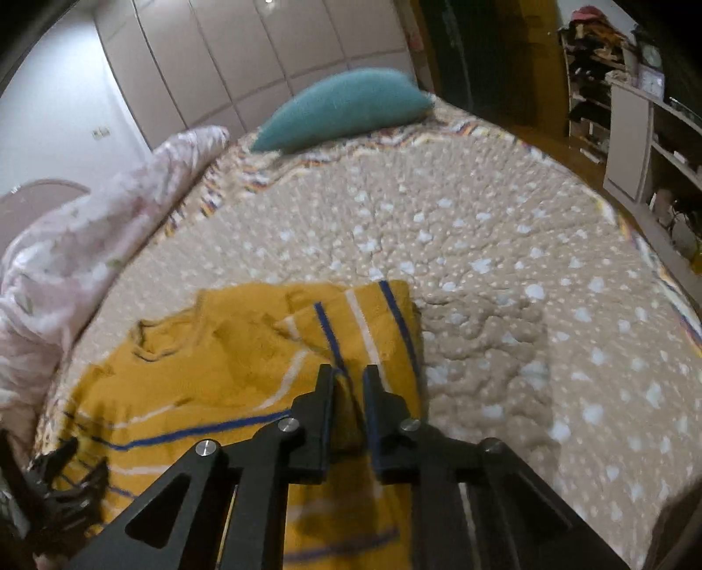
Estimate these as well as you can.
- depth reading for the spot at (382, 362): 14 centimeters
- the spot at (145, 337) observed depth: 25 centimeters
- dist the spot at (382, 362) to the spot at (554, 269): 14 centimeters
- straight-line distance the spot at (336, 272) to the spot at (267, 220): 17 centimeters
